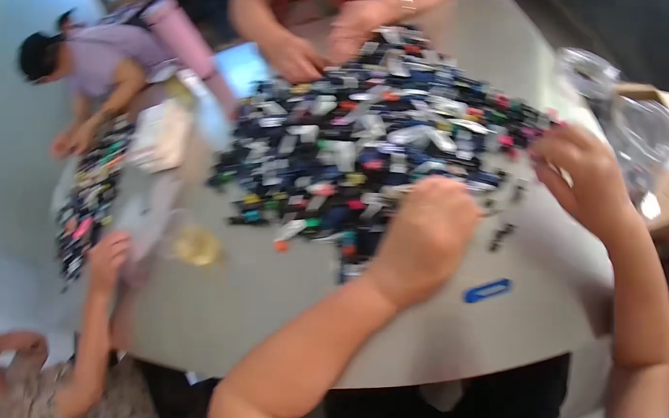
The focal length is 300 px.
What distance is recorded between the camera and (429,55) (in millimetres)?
426

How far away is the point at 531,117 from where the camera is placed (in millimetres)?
341

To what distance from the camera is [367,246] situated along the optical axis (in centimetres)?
35.1

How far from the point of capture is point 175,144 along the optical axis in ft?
1.654

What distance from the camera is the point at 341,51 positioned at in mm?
448

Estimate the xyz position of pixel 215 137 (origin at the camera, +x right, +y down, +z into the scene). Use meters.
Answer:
(-0.289, -0.167, 0.669)

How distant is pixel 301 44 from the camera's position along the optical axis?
1.602 feet

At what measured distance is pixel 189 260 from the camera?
399 millimetres

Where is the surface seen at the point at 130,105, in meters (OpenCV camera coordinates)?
(-0.591, -0.283, 0.674)

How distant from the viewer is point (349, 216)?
1.201 ft

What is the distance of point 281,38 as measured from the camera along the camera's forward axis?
1.640 feet
